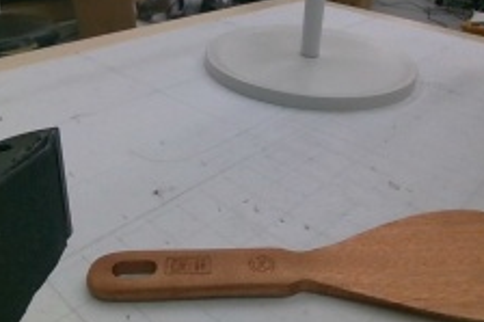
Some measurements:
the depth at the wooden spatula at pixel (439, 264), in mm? 228 mm
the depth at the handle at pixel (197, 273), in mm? 212 mm
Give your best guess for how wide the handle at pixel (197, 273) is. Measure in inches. 0.8 in
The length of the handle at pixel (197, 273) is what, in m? 0.095 m
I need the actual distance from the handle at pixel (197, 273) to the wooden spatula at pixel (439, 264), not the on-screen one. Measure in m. 0.118 m
